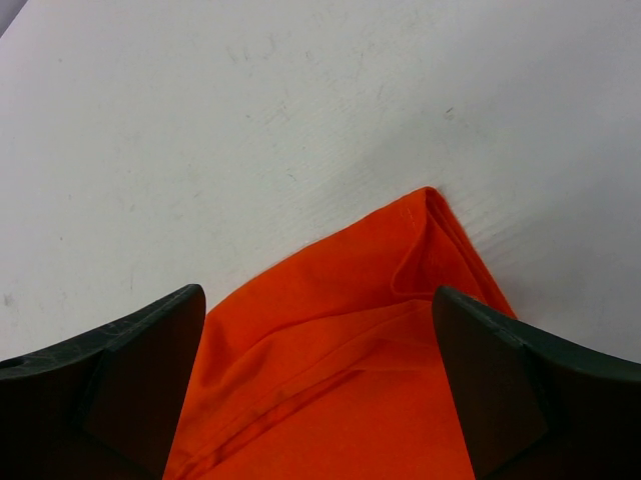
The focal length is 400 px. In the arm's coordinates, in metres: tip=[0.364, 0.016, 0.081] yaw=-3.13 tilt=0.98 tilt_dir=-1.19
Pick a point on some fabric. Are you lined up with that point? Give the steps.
Fabric: pixel (318, 382)
Spot straight below the gripper: (376, 275)
Offset right in the image ≈ -0.032 m
Offset up in the image ≈ -0.061 m
Image right, in the arm's axes = (cos(yaw), sin(yaw)) = (cos(-3.13), sin(-3.13)) = (-1.000, -0.012)
Image up, in the arm's axes = (-sin(yaw), cos(yaw)) = (0.012, -1.000)
Move = offset right × image right + offset up × image up = -0.032 × (-1.000, -0.012) + (-0.061) × (0.012, -1.000) = (0.031, 0.061) m
New position = tip + move = (0.364, 0.016) + (0.031, 0.061) = (0.395, 0.077) m
Distance to move = √(0.031² + 0.061²) = 0.068 m
Lined up (within 0.02 m)? 0.068 ≥ 0.02, so no
